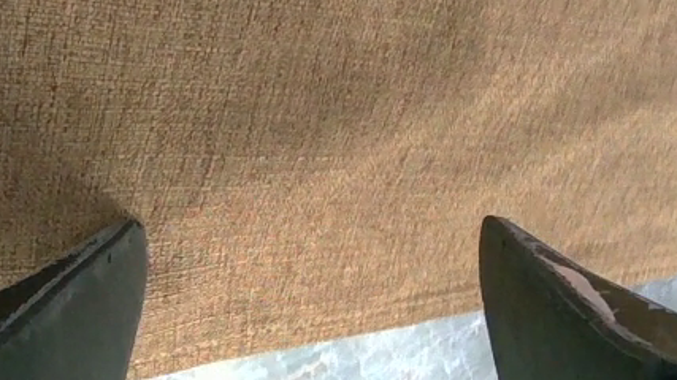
Estimate the left/right move needed to align the gripper with the cloth @ column 340, row 10. Report lengths in millimeters. Digits only. Count right as positive.

7

How far should I advance the hand so its fingertips are level with the cloth @ column 340, row 10, in millimeters? Digits only.

35

